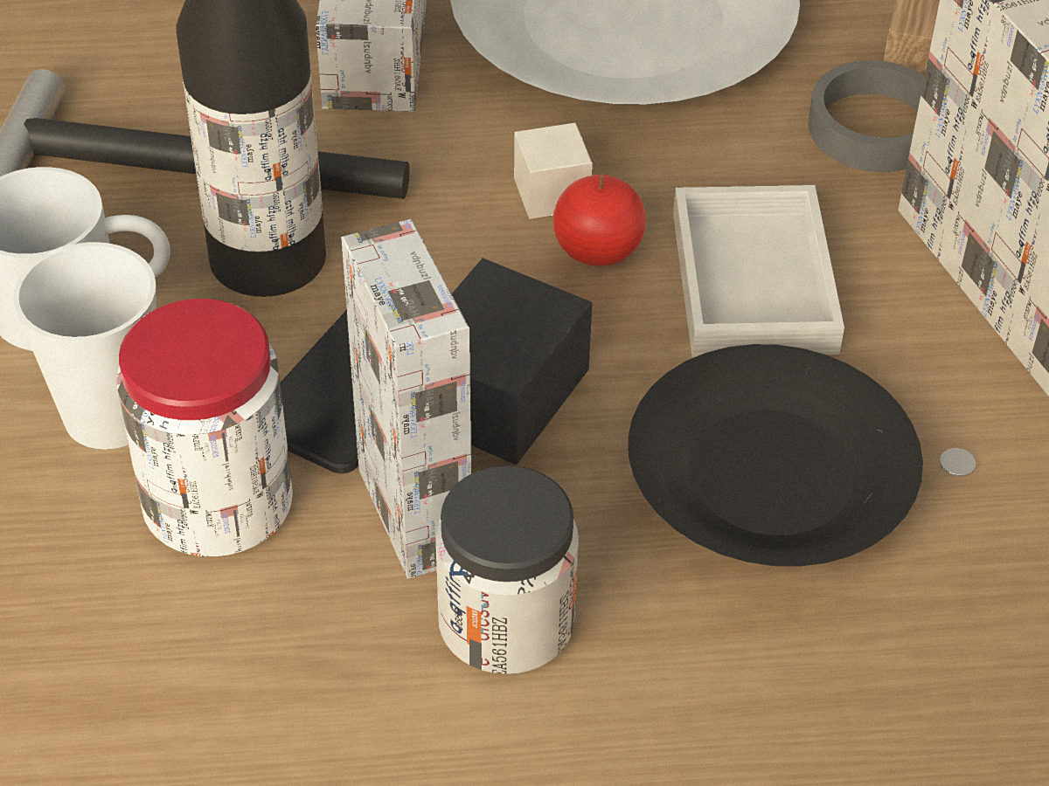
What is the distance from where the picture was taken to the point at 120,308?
1196mm

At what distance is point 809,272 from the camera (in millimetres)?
1306

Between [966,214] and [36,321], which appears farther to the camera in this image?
[966,214]

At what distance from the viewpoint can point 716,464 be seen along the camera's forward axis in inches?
46.98

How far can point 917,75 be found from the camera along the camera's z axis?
1.412m

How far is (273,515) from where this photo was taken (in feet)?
3.747

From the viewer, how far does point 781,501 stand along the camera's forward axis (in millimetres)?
1174

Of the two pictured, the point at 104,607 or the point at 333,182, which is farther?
the point at 333,182

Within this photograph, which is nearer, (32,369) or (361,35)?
(32,369)

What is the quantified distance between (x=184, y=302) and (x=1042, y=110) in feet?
1.634

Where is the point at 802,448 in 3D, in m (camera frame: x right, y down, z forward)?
(0.166, 0.033, 1.202)

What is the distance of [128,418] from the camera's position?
108.1cm

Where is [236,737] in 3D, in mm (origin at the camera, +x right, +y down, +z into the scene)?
(-152, 182, 1066)

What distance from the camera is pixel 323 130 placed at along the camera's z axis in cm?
140.1

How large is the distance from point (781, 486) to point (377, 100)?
0.428m

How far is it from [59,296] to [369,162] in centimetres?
25.2

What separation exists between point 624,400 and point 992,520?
0.230m
